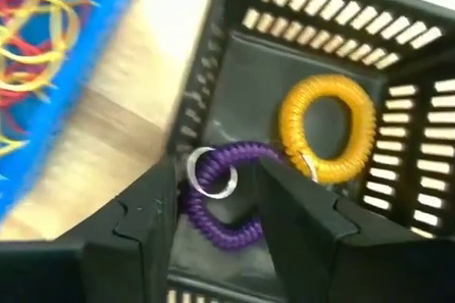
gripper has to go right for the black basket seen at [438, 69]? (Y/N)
Y
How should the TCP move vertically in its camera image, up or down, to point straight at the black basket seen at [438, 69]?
Move the hand up.
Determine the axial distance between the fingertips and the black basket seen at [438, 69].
Roughly 4.5cm ahead of the tips.
